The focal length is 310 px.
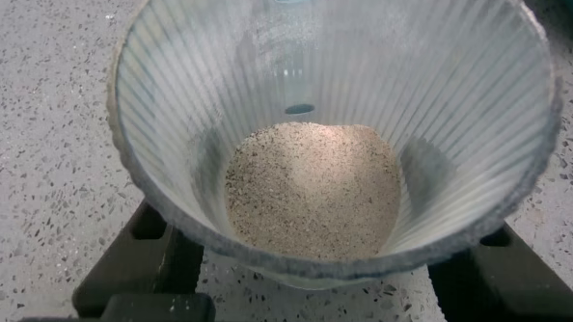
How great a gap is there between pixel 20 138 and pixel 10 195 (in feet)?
0.129

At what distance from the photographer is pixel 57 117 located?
0.197 m

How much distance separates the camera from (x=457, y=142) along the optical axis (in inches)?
4.13

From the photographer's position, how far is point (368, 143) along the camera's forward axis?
16.5cm

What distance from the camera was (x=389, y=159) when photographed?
0.526 ft

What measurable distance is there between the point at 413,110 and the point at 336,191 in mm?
54

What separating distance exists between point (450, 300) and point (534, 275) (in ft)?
0.073

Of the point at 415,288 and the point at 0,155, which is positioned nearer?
the point at 415,288

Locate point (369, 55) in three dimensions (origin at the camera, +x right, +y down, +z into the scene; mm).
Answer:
(35, -44, 130)

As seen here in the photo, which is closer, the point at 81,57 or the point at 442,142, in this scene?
the point at 442,142

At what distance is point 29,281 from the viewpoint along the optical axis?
0.495 feet

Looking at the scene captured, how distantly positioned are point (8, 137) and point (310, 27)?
200mm

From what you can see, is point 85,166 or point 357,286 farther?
point 85,166

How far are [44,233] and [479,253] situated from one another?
0.641 feet

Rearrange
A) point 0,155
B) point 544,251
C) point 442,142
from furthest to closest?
point 0,155 → point 544,251 → point 442,142

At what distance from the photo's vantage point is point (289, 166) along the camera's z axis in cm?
16.6

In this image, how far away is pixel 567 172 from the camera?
0.159 metres

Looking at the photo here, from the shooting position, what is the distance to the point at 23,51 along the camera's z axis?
0.227 m

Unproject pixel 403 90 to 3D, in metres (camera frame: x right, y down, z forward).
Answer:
(0.048, -0.029, 0.129)

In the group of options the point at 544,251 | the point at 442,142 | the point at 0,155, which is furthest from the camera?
the point at 0,155

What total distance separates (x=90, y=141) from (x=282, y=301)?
0.147m

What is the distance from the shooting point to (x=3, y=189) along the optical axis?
175 mm

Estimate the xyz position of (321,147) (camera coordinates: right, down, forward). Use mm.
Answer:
(19, -7, 168)
